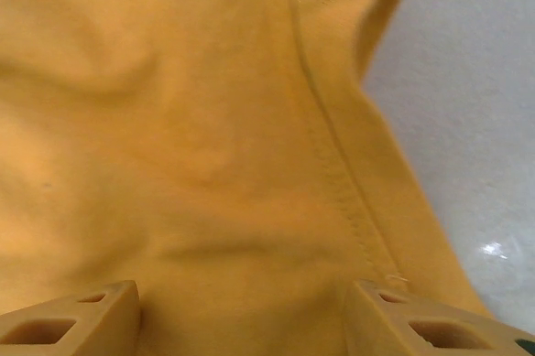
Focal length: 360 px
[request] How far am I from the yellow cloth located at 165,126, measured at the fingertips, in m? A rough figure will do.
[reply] 0.05 m
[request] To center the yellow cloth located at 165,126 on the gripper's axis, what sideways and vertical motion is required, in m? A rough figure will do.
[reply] left by 0.02 m and up by 0.04 m
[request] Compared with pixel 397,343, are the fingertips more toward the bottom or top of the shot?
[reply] top
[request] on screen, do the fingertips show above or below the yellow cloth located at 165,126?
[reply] below
